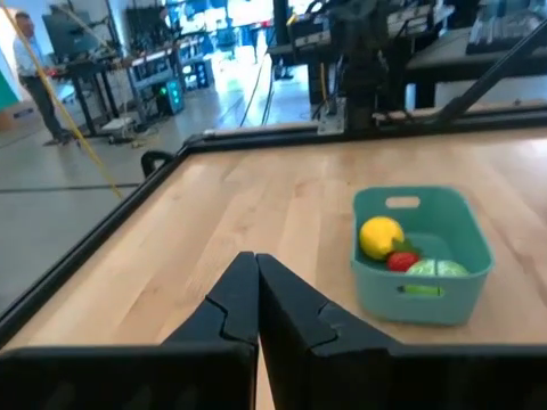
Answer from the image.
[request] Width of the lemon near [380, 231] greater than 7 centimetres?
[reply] No.
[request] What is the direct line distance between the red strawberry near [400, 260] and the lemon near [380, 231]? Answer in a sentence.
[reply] The segment joining the red strawberry near [400, 260] and the lemon near [380, 231] has a length of 3.7 centimetres.
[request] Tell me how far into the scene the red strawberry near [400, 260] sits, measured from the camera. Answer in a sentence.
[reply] From the viewpoint of this photo, the red strawberry near [400, 260] is 33.2 centimetres away.
